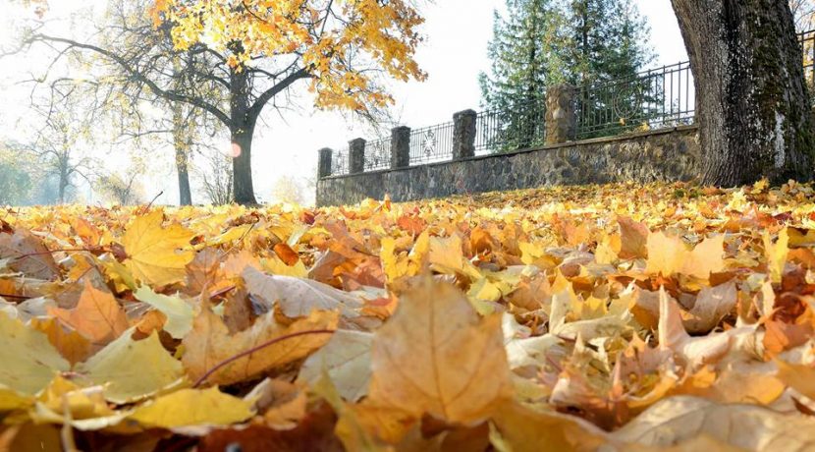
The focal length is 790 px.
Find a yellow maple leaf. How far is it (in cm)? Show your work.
Pixel: (439, 358)
Edge pixels: (388, 321), (500, 399)
Span in the image = √((500 - 388)² + (399 - 321)²) = 136 px
Physical span ≈ 8.6 cm
Depth = focal length · physical span / span in the image = 790 · 8.6 / 136 = 50.0 cm
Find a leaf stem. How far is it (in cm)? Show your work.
Pixel: (255, 350)
Edge pixels: (192, 383), (335, 329)
Span in the image = √((335 - 192)² + (383 - 329)²) = 153 px
Physical span ≈ 10.2 cm
Depth = focal length · physical span / span in the image = 790 · 10.2 / 153 = 52.7 cm
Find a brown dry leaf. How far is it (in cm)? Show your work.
Pixel: (258, 362)
Edge pixels: (182, 358), (335, 328)
Span in the image = √((335 - 182)² + (358 - 328)²) = 156 px
Physical span ≈ 10.6 cm
Depth = focal length · physical span / span in the image = 790 · 10.6 / 156 = 53.7 cm
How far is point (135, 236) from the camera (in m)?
0.632
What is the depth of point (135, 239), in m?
0.633
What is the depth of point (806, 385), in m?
0.517
